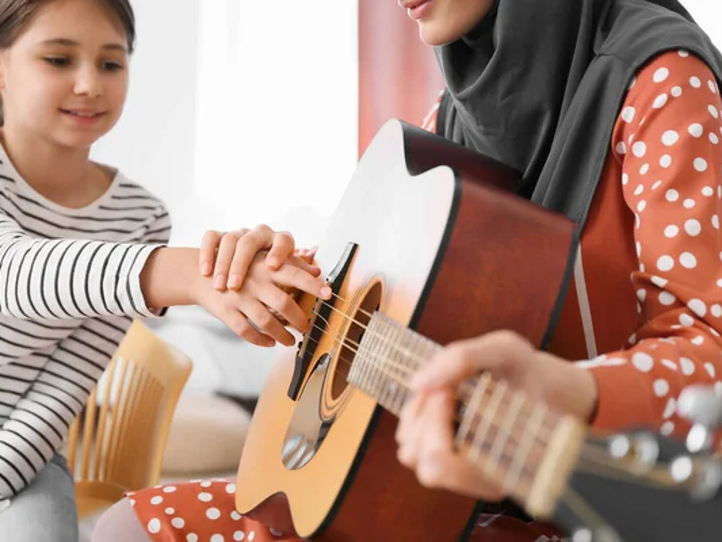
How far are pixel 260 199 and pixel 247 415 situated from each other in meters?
0.70

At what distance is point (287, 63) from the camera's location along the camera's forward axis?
2.64m

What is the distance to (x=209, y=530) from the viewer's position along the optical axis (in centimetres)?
91

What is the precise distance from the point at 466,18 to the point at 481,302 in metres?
0.50

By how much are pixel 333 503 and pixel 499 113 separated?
53cm

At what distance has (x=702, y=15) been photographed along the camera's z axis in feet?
8.58

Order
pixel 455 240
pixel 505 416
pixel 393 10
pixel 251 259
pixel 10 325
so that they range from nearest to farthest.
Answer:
1. pixel 505 416
2. pixel 455 240
3. pixel 251 259
4. pixel 10 325
5. pixel 393 10

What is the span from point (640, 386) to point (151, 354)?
44.5 inches

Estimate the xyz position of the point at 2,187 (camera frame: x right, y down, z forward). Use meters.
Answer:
(-0.53, -0.12, 1.21)

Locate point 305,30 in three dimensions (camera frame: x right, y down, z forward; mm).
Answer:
(-178, -771, 2623)

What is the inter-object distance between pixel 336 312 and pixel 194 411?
5.69 feet

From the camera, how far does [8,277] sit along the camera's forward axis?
0.94 metres

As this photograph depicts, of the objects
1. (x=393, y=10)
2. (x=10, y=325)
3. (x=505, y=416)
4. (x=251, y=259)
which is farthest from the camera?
(x=393, y=10)

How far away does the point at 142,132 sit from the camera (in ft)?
8.71

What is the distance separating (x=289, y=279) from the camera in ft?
2.72

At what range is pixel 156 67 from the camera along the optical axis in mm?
2627

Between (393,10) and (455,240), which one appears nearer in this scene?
(455,240)

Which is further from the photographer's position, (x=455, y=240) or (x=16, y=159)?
(x=16, y=159)

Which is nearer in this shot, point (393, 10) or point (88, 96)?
point (88, 96)

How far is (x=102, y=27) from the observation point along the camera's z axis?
1.24m

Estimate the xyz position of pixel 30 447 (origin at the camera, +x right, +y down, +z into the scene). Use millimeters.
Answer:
(-490, 262, 1207)

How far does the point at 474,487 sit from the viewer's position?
0.50 metres

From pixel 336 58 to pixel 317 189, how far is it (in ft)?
1.38
